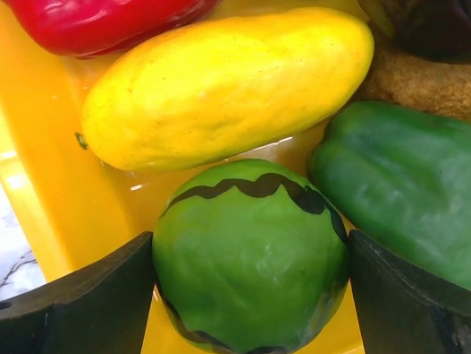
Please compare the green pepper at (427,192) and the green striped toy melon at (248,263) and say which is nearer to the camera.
the green striped toy melon
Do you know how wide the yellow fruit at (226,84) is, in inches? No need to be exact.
around 2 in
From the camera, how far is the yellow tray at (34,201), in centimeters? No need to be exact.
around 12 cm
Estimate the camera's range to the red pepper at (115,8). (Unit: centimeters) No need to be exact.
around 12 cm
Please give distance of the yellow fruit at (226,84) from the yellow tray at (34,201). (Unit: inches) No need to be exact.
around 3 in
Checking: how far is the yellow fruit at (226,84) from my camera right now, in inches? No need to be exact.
around 5 in
